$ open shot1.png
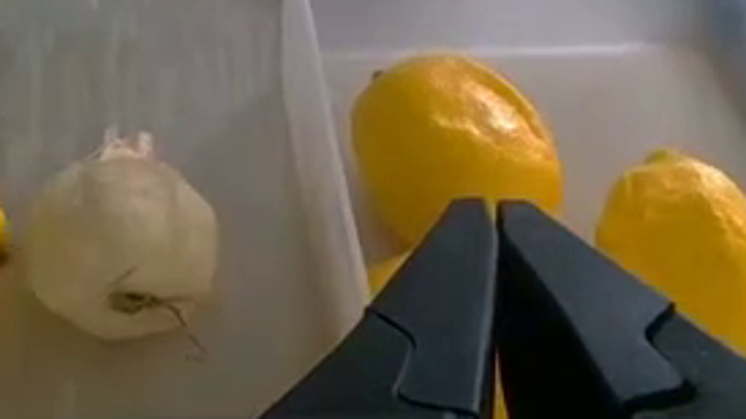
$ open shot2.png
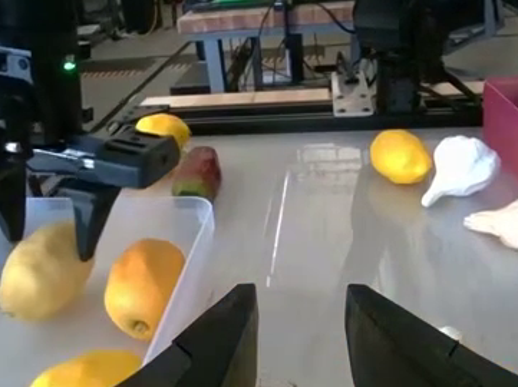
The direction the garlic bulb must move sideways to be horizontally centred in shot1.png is right.
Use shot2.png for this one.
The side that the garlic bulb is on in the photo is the right.
